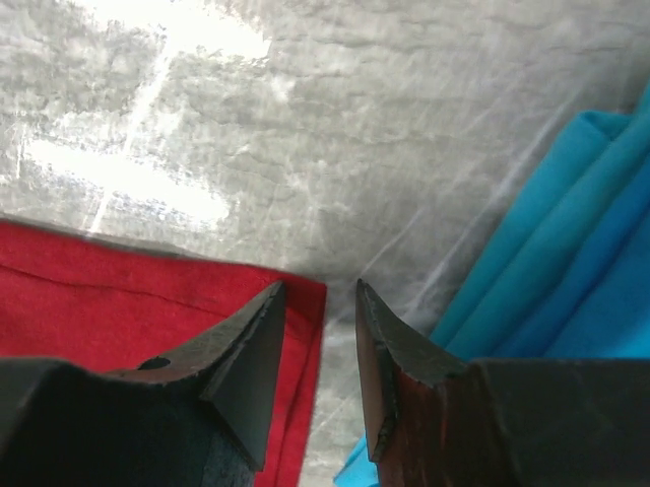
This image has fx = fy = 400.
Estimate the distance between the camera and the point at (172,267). 15.2cm
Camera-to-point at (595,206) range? 10.7cm
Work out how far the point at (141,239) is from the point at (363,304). 8.8cm
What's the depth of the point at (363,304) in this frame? 12.0cm
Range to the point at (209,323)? 16.1cm
